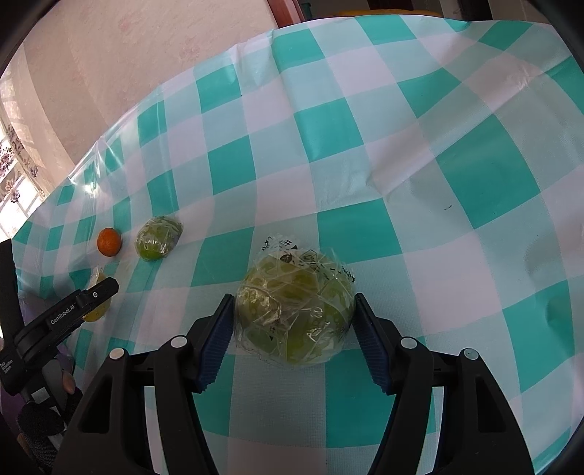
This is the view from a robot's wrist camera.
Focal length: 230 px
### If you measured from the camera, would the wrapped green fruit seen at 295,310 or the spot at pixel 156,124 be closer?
Looks like the wrapped green fruit seen at 295,310.

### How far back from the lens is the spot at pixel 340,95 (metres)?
Its depth is about 0.186 m.

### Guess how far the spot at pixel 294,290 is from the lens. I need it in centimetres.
That's 9.0 cm.

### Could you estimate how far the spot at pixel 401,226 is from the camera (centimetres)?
About 15.1 cm from the camera.

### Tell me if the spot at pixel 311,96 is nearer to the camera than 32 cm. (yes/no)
Yes.

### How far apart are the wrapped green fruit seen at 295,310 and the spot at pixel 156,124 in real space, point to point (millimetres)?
About 316 mm.

